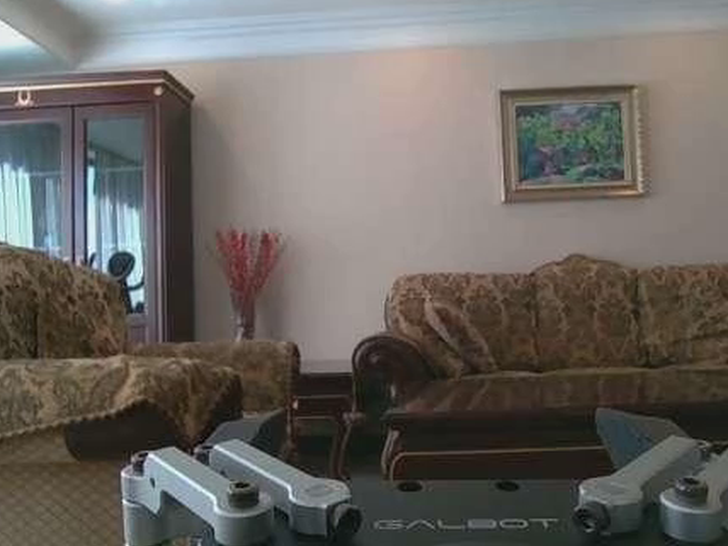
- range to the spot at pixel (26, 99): 11.4 ft
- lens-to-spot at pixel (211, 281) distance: 12.2 ft
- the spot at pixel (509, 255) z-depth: 11.7 ft
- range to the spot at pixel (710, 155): 11.4 ft
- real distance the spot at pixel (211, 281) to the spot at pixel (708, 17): 10.1 ft
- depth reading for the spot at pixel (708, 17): 11.5 ft
